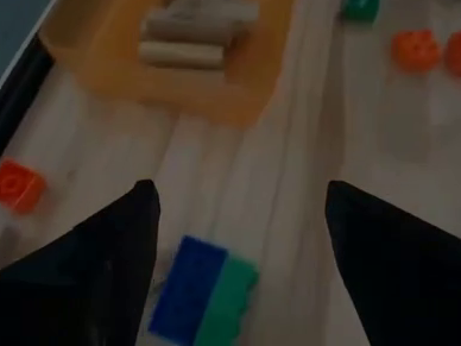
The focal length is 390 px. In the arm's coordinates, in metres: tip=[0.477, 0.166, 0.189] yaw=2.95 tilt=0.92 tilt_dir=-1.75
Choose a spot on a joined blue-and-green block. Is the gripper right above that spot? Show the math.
Joined blue-and-green block: at (204, 289)
Spot straight below the gripper: (235, 297)
Offset right in the picture ≈ -0.019 m
Offset up in the picture ≈ 0.005 m
Picture right, in the arm's axes = (cos(yaw), sin(yaw)) = (cos(2.95), sin(2.95)) = (-0.982, 0.190)
Picture up, in the arm's axes = (-sin(yaw), cos(yaw)) = (-0.190, -0.982)
Move = offset right × picture right + offset up × picture up = -0.019 × (-0.982, 0.190) + 0.005 × (-0.190, -0.982) = (0.018, -0.009) m
Target = tip + move = (0.477, 0.166) + (0.018, -0.009) = (0.495, 0.157) m
Distance to move = √(0.018² + (-0.009)²) = 0.02012 m
Lined up (within 0.02 m)? 0.02012 ≥ 0.02, so no
